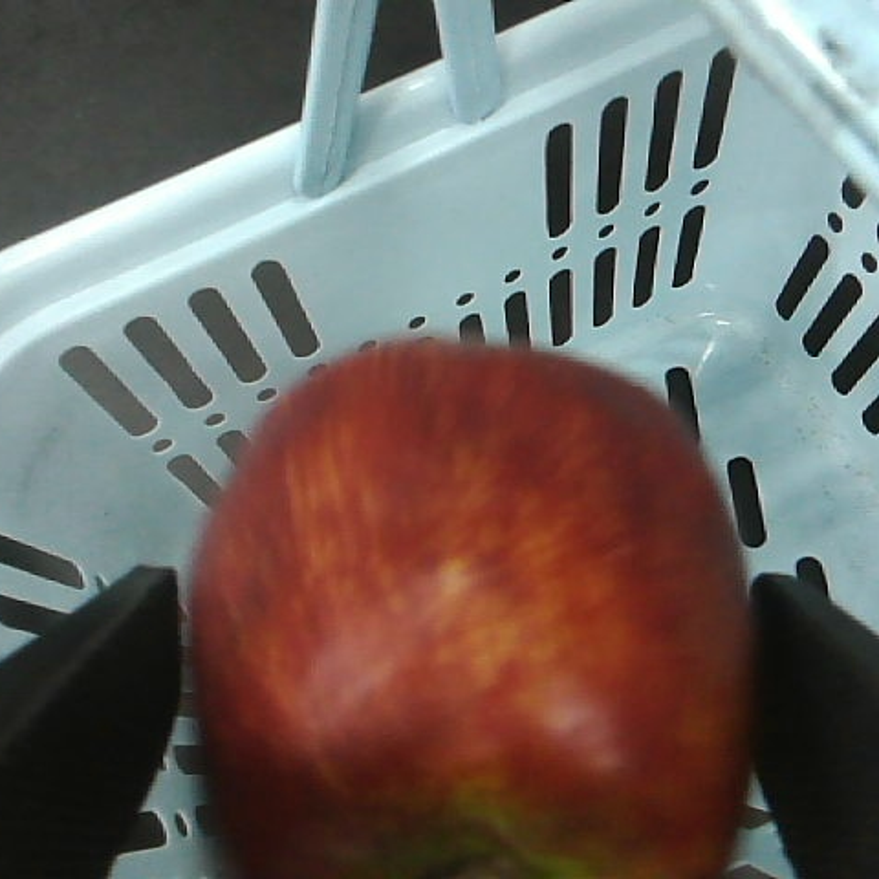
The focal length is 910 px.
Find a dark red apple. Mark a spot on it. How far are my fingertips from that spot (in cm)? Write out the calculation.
Where the fingertips would meet: pixel (475, 637), depth: about 12.0 cm
Dark red apple: pixel (471, 621), depth: about 9.3 cm
Ahead = object depth - fingertip depth = 9.3 - 12.0 = -2.7 cm
Right of the fingertips: about 0.0 cm
Down from the fingertips: about -0.8 cm
Total distance = sqrt(ahead^2 + right^2 + down^2) = sqrt((-2.7)^2 + 0.0^2 + (-0.8)^2) = 2.8 cm
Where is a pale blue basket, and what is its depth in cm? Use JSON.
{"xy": [68, 312], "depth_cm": 19.6}
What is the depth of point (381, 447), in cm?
10.1
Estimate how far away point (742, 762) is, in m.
0.101
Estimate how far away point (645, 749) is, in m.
0.091
